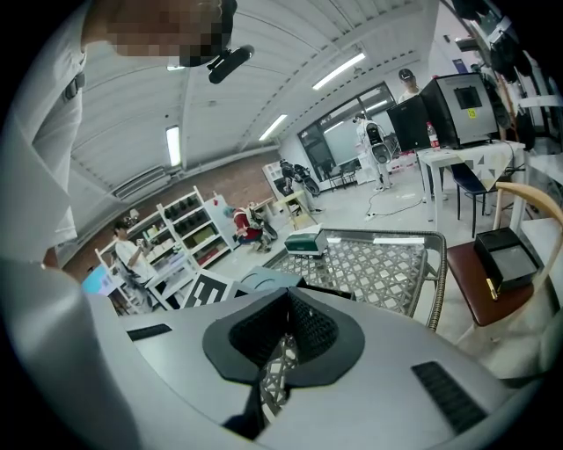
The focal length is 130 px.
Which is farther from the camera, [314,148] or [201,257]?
[314,148]

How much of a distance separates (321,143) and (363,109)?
1.810m

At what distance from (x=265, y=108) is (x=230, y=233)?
10.808 feet

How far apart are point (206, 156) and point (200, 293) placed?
14.677ft

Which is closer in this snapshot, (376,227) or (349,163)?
(376,227)

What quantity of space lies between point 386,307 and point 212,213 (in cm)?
363.2

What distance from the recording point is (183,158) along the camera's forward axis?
247.3cm

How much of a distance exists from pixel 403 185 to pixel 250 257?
132.10 inches

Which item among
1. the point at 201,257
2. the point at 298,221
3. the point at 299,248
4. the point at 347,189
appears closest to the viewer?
the point at 299,248

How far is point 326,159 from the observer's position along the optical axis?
4.444 meters

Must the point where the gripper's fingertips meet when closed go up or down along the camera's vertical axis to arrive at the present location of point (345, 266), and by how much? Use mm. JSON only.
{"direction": "down", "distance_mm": 83}

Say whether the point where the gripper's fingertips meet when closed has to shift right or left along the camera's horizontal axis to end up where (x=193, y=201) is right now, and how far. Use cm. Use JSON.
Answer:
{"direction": "left", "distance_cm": 233.5}

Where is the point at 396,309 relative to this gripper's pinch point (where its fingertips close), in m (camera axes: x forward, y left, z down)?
(0.091, -0.231, 0.124)

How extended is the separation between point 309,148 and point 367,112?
2.368m

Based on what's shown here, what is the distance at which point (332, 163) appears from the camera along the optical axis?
171.90 inches

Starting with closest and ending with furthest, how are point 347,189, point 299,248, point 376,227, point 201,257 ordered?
point 299,248 < point 376,227 < point 201,257 < point 347,189

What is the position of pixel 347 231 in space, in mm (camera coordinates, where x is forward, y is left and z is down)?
(539, -259, 33)

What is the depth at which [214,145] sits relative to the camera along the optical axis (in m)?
3.083

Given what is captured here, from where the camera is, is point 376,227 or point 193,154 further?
point 193,154

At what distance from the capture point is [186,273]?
134.3 centimetres

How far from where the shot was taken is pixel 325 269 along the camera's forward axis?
1.398 feet

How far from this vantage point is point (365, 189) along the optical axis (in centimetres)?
294.3

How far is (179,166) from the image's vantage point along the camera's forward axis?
9.129 ft

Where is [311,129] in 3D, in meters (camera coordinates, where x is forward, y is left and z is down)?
(4.159, -0.883, -3.406)

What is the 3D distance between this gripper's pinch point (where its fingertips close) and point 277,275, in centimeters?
28.7

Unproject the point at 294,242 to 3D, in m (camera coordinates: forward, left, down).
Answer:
(0.532, -0.028, 0.073)

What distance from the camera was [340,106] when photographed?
3.112 meters
